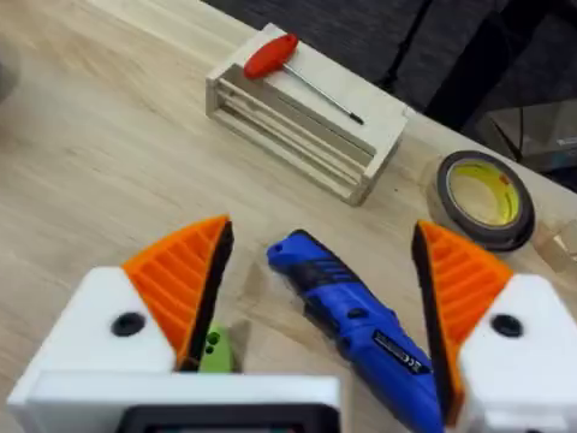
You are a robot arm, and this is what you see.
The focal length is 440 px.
Comparing the spot at pixel column 542, row 188 with the blue utility knife located at column 356, row 319, the object at greater depth is the spot at pixel column 542, row 188.
Relative to the camera, the spot at pixel column 462, row 34 sits at a depth of 2.10 m.
The estimated depth of the spot at pixel column 315, row 179 from the camera is 0.44 m.
The spot at pixel column 567, row 59 and the blue utility knife located at column 356, row 319 sit about 2.38 m from each other.
Relative to the camera, the spot at pixel column 567, row 59 sits at a depth of 2.12 m.
The camera is separated from the spot at pixel column 184, row 107 by 0.46 m.
